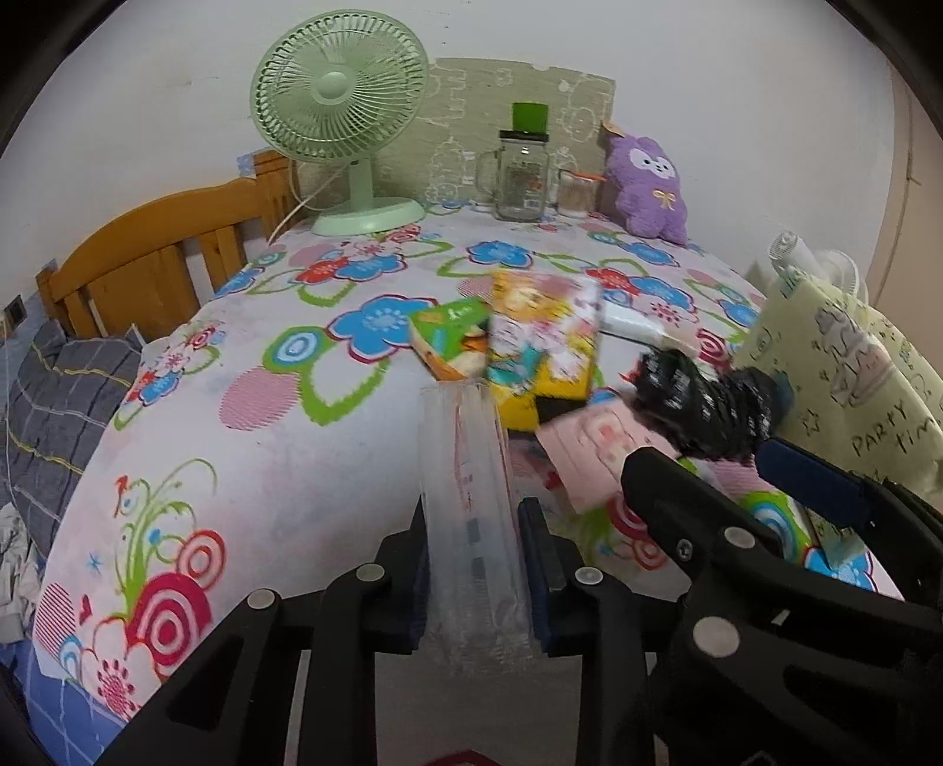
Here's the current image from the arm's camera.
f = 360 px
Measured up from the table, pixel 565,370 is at 3.9 centimetres.
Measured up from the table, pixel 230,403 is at 0.0 centimetres.
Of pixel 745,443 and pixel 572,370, pixel 572,370 is higher.
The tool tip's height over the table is 1.9 centimetres.
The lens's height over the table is 13.5 centimetres.
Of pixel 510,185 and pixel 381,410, pixel 381,410 is lower.
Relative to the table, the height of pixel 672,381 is 3.9 centimetres.
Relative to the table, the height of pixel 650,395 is 3.2 centimetres.
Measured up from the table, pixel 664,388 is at 3.7 centimetres.
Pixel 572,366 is 4.1 centimetres above the table.
